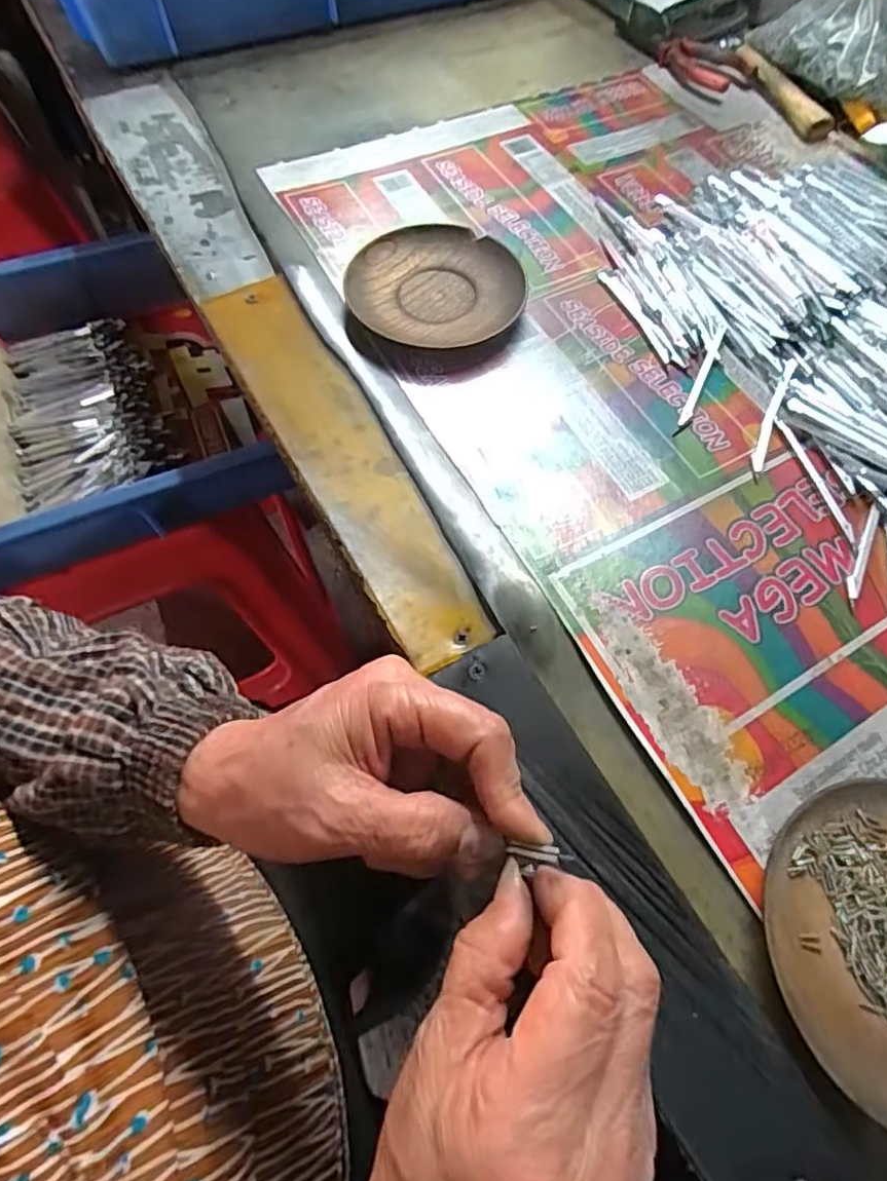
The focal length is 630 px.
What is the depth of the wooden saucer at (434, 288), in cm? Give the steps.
Endpoints: (342, 288), (527, 288)
Real size: about 12.2 cm
Size in the image = 527 - 342 = 185 px
Distance = focal length * real size / size in the image = 630 * 12.2 / 185 = 41.5 cm
